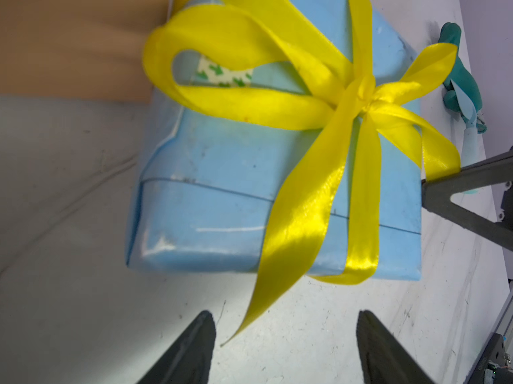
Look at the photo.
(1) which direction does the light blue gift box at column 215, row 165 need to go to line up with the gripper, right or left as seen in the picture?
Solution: right
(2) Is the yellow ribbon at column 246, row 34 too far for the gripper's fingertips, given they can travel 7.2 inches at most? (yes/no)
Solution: no
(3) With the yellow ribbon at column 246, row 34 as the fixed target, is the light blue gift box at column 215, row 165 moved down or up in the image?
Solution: up
